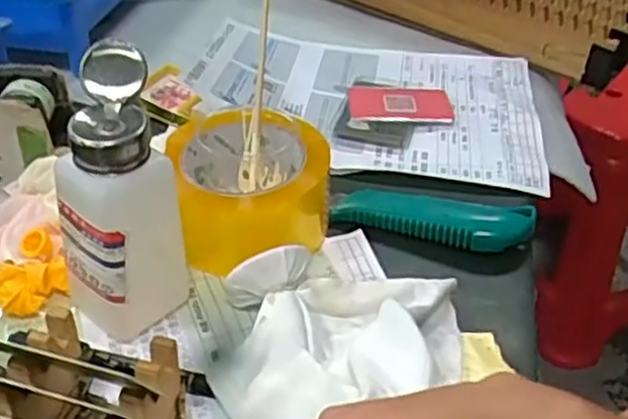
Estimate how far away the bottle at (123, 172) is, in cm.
38.8
